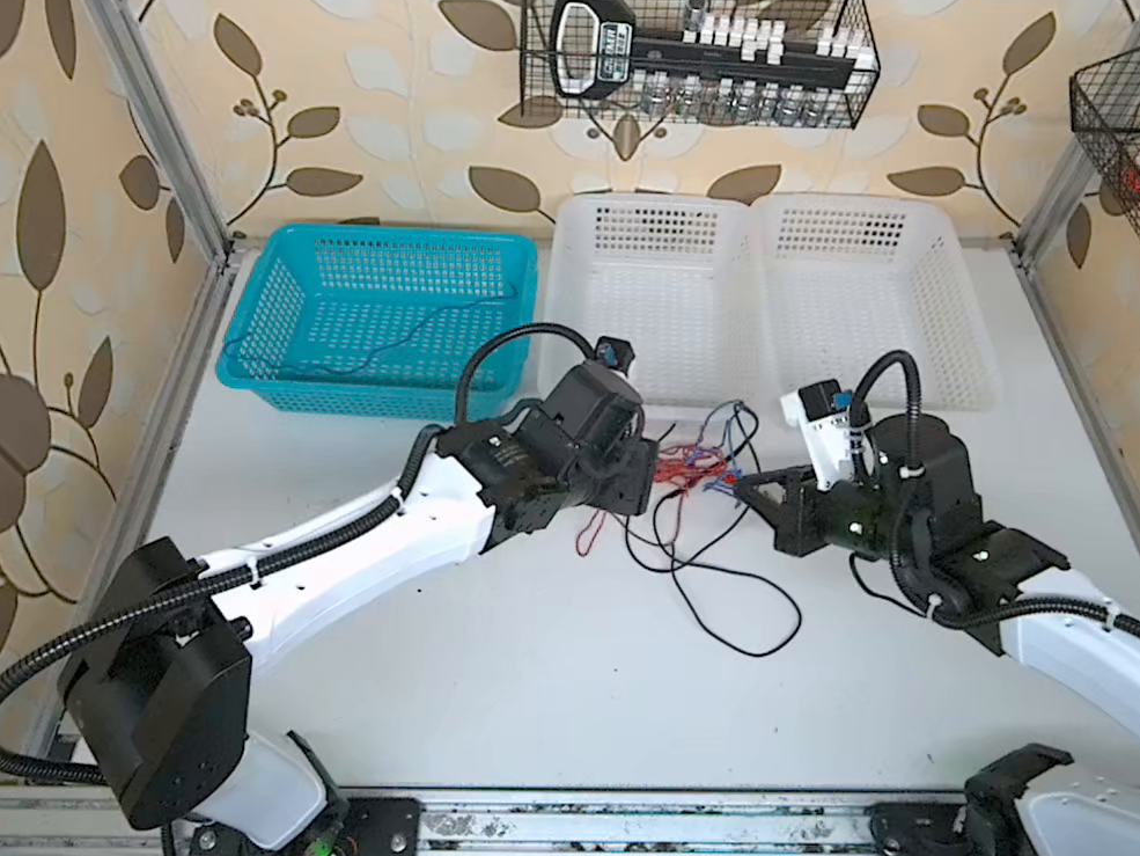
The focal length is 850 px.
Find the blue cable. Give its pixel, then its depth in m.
(435, 319), 1.143 m
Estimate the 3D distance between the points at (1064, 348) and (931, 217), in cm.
26.6
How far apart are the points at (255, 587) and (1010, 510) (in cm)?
83.5
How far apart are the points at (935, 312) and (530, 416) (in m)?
0.670
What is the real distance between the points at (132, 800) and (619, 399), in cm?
37.6
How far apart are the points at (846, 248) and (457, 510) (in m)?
0.803
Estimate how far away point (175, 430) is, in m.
1.057
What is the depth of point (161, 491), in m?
1.003
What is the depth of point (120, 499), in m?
1.028
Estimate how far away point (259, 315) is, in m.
1.043
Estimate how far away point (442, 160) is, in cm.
115.7
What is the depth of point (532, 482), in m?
0.577
